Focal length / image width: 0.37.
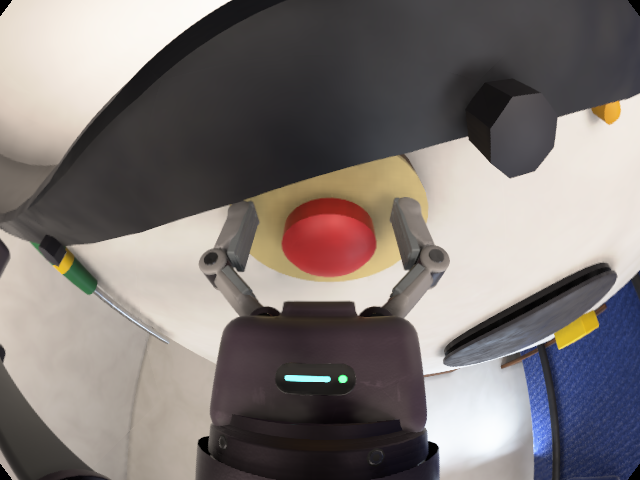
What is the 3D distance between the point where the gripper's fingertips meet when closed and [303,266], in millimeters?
48

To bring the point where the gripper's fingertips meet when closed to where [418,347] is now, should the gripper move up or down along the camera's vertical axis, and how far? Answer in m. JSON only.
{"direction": "down", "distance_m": 0.045}

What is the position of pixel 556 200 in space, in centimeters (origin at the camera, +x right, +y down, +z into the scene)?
(23.1, -3.9, 14.4)

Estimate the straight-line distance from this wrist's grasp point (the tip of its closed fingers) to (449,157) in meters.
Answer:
0.092

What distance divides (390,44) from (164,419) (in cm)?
274.4

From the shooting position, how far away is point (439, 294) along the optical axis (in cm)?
27.4

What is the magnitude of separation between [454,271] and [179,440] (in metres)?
2.593

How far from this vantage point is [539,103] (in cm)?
1.9

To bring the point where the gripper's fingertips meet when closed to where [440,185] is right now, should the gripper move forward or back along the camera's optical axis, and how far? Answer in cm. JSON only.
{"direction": "forward", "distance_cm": 3.0}

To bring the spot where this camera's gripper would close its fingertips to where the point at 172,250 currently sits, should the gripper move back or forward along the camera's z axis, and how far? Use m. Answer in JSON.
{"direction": "forward", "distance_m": 0.096}

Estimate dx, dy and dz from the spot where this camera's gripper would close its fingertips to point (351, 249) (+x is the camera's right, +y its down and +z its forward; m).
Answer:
(0.017, 0.022, 0.017)

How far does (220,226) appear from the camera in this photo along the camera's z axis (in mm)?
186

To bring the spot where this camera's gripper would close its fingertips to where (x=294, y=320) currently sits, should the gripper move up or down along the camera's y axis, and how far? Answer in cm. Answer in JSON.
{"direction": "down", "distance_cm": 3.8}

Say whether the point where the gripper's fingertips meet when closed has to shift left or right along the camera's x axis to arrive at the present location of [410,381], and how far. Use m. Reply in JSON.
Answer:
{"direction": "right", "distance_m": 0.020}

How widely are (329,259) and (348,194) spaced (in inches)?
1.60

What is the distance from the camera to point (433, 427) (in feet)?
4.608

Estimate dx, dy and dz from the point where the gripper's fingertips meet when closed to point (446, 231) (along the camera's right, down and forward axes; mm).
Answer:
(108, 9, 65)

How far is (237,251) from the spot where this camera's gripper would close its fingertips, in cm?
4.8

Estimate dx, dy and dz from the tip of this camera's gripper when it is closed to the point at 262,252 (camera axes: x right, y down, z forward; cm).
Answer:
(-4.6, 2.6, 6.0)

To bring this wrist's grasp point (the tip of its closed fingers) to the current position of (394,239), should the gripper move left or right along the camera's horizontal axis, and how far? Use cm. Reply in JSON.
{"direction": "right", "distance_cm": 5.2}
